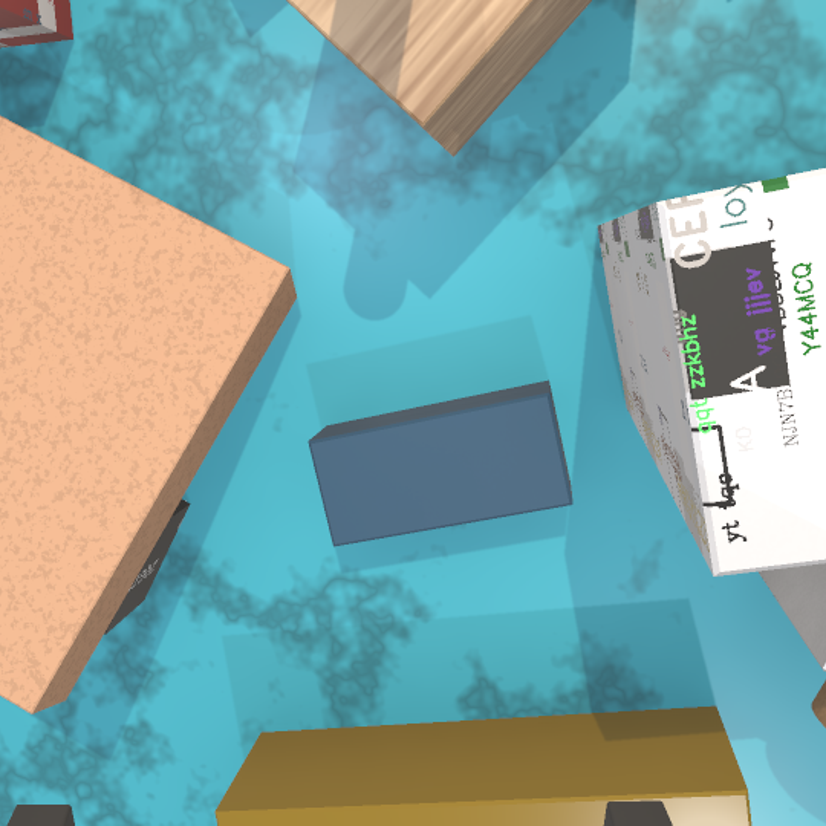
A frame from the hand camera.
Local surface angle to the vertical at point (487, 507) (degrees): 90
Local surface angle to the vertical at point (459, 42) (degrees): 90
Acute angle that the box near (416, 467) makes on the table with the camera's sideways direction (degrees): 13
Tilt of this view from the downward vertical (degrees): 12
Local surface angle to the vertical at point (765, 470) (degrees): 90
